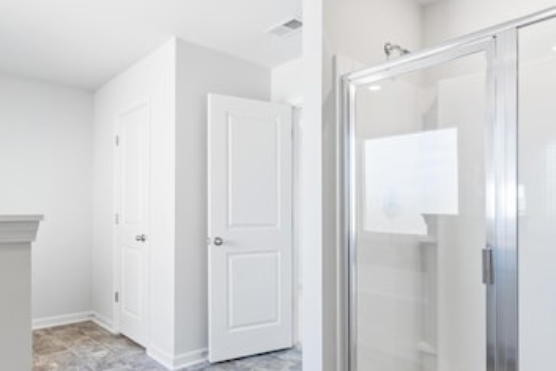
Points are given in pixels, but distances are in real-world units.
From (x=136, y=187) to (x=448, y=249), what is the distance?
247 cm

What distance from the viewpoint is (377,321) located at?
83.9 inches

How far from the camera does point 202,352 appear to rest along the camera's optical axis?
114 inches

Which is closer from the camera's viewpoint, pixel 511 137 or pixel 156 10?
pixel 511 137

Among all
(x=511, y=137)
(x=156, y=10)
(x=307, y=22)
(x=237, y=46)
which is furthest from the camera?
(x=237, y=46)

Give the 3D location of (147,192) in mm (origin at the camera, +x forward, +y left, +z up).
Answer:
(3185, 1124, -68)

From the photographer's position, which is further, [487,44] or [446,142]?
[446,142]

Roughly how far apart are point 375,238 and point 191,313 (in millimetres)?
1560

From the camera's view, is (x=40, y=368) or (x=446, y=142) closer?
(x=446, y=142)

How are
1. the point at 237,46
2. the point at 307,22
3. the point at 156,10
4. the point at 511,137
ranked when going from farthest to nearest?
1. the point at 237,46
2. the point at 156,10
3. the point at 307,22
4. the point at 511,137

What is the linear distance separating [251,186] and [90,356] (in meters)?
1.91

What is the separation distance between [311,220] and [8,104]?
10.8 feet

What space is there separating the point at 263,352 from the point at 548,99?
8.16 feet

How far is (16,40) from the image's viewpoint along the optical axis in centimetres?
286

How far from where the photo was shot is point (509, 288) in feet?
5.20

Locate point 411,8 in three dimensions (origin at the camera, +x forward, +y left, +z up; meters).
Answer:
(2.71, -0.82, 1.10)

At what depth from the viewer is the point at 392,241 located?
2.25 metres

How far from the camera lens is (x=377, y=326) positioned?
83.8 inches

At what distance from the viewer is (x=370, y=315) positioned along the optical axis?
209 centimetres

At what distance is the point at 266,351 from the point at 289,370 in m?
0.35

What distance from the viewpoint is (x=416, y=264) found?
237cm

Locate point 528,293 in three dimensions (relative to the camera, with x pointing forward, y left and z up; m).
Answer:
(1.97, -1.16, -0.52)

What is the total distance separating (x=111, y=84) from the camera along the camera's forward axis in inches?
150
